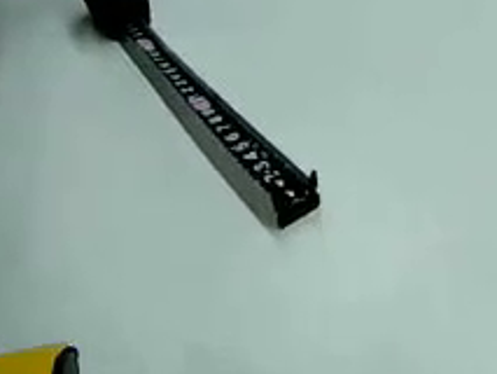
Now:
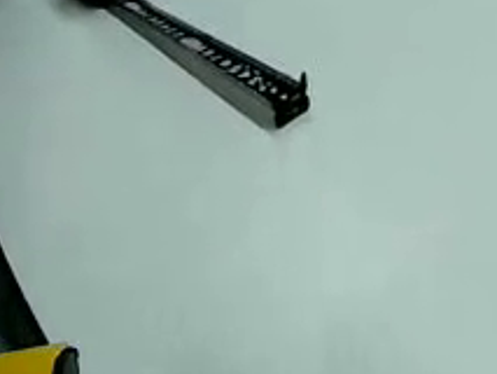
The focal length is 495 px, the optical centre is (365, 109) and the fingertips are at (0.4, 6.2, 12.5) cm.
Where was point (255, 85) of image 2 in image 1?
[260, 172]
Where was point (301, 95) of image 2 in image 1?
[310, 193]
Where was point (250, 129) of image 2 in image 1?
[251, 222]
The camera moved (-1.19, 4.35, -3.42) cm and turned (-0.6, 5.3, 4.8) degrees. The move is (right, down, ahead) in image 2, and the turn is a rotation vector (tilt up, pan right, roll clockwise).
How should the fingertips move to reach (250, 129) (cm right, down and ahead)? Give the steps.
Match in image 1: (251, 222)
Lens distortion: small
Without the rotation = (251, 222) rotated by (0.6, -5.3, -4.8) degrees = (212, 231)
Parallax in y = 231 - 129 = 102 px
Pixels from centre = 231 - 109 = 122 px
Depth = (focal length · move down - pixels from centre · move ahead) / parallax = (495 · 4.35 - 122 · (-3.42)) / 102 = (2153.25 - (-417.24)) / 102 = 2570.49 / 102 = 25.2 cm
Right of the camera = (x - centre x) · depth / focal length = (250 - 365) · 25.2 / 495 = -5.9 cm
Down from the camera = (y - centre y) · depth / focal length = (129 - 109) · 25.2 / 495 = 1.0 cm
From the fingertips = (right, down, depth) - fingertips = (-5.9, 1.0, 25.2) - (0.4, 6.2, 12.5) = (-6.3, -5.2, 12.7) cm
Between the fingers? no
